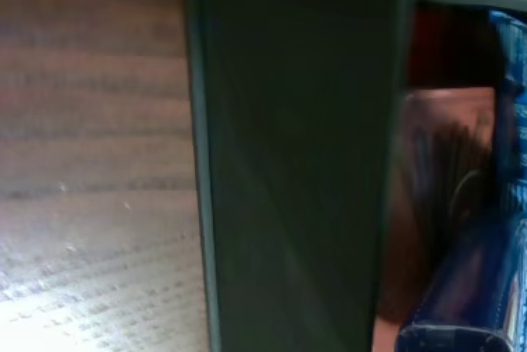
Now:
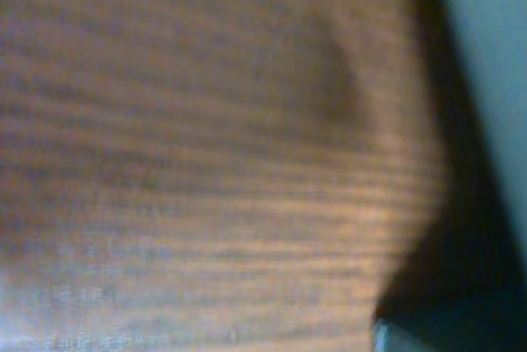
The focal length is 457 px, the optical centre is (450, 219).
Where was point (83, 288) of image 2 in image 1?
out of view
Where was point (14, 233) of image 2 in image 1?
out of view
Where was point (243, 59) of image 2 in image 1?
out of view
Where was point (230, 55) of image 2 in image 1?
out of view
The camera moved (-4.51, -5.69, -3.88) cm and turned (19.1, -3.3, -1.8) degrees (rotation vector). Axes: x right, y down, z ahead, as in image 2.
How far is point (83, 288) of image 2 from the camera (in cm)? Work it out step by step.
In image 1: out of view, so can't triangulate
Estimated depth ≈ 10.1 cm
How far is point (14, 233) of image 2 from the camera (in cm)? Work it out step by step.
In image 1: out of view, so can't triangulate
Estimated depth ≈ 9.2 cm
